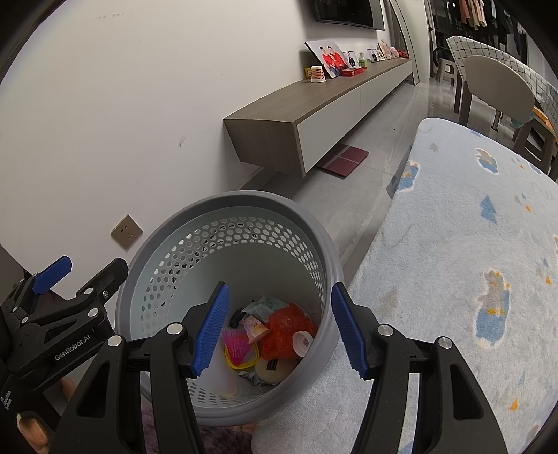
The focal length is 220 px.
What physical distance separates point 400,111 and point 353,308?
73.83 inches

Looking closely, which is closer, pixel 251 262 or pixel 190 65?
pixel 251 262

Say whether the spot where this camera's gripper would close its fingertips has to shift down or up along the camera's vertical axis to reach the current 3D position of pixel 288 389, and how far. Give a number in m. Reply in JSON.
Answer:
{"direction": "down", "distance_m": 0.068}

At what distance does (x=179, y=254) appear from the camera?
29.2 cm

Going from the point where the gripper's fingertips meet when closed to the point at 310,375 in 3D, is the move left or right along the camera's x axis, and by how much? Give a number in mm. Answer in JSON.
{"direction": "right", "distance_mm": 20}

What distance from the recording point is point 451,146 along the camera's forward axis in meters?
0.273

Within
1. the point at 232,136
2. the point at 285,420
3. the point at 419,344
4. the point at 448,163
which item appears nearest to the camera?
the point at 419,344

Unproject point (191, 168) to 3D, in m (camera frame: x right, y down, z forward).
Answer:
(-0.309, -0.245, 0.676)

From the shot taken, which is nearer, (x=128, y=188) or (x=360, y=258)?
(x=128, y=188)

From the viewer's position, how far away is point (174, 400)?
4.3 cm

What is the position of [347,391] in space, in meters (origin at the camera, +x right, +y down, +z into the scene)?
(0.051, 0.117, 0.128)

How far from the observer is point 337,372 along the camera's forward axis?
139 millimetres

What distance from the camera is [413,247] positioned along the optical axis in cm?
18.7

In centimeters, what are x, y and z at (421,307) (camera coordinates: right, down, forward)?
(12.4, 6.1, 15.2)

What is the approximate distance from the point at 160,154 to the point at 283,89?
601 millimetres

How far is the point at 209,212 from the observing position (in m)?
0.278

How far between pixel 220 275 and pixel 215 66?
0.696 m

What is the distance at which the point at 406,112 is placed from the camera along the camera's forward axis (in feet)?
4.254

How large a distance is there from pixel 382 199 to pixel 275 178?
0.502 meters

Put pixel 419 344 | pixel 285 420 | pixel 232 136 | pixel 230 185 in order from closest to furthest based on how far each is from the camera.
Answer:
pixel 419 344 < pixel 285 420 < pixel 232 136 < pixel 230 185

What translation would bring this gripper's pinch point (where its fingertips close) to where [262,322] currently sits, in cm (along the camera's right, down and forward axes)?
(-3.2, 10.6, 22.0)

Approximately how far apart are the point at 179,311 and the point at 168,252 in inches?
3.84

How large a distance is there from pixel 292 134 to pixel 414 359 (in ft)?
1.995

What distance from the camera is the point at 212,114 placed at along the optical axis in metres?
0.639

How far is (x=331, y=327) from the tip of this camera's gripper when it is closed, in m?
0.048

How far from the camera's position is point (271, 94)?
764 millimetres

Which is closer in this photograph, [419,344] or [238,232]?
[419,344]
